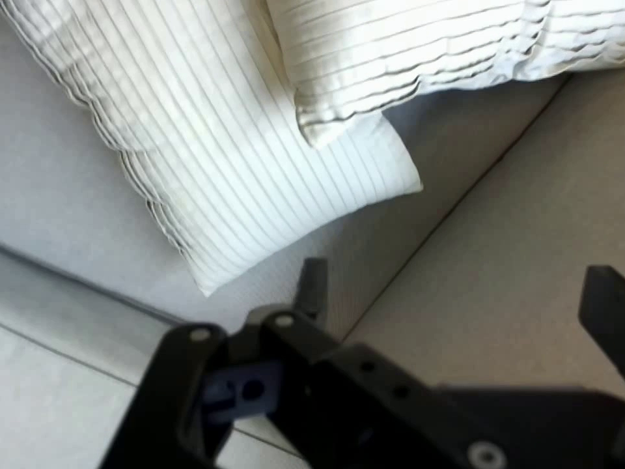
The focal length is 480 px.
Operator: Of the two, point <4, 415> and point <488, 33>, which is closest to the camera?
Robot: Point <488, 33>.
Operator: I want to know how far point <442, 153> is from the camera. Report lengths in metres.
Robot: 0.619 metres.
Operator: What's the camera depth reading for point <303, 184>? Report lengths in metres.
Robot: 0.511 metres.
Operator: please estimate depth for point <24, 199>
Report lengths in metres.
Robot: 0.594 metres.
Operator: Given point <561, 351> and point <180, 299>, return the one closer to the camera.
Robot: Point <561, 351>.
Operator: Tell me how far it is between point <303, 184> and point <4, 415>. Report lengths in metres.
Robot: 0.439 metres.
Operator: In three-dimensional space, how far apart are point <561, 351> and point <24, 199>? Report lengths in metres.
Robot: 0.610 metres.
